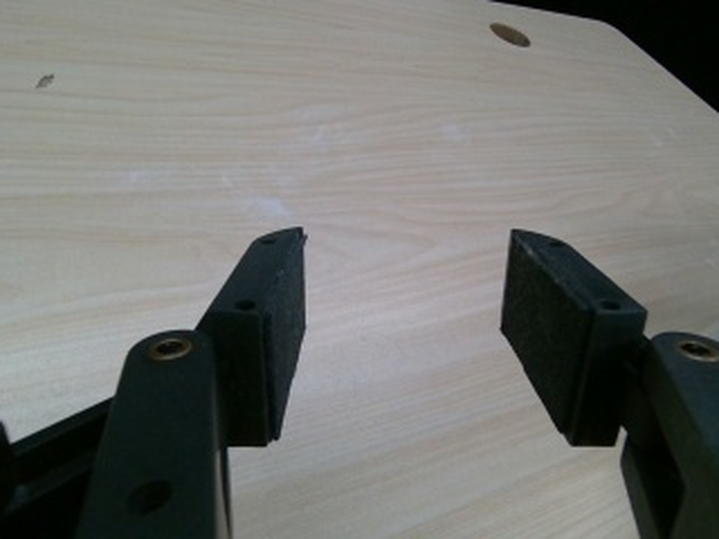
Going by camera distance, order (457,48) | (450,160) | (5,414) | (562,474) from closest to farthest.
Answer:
(5,414)
(562,474)
(450,160)
(457,48)

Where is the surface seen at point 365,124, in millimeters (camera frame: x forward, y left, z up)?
(341, -4, 101)

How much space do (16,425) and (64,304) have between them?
50mm

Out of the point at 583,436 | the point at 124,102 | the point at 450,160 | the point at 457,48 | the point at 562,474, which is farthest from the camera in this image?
the point at 457,48

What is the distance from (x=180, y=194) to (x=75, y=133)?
0.217 ft

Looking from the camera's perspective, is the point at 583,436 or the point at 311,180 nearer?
the point at 583,436

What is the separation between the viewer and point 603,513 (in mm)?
206

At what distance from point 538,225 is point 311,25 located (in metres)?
0.253

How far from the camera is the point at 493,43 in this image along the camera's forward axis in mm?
504

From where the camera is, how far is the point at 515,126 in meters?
0.401

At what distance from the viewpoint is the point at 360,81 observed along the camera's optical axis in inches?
14.78

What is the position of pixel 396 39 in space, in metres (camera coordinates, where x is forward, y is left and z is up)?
(0.441, -0.034, 0.209)

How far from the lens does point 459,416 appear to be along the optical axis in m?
0.216

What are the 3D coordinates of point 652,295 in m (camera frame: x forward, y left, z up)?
(0.312, -0.192, -0.017)

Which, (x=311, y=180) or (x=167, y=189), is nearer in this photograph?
(x=167, y=189)

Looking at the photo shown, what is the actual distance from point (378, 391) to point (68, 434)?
155 millimetres

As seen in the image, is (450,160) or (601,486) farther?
(450,160)

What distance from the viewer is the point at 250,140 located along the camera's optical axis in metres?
0.294

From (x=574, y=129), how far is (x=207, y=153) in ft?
1.058

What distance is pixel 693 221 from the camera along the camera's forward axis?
387 millimetres

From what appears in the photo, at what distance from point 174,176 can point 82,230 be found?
0.183 feet

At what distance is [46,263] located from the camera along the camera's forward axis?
208mm

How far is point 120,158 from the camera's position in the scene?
25.7 centimetres
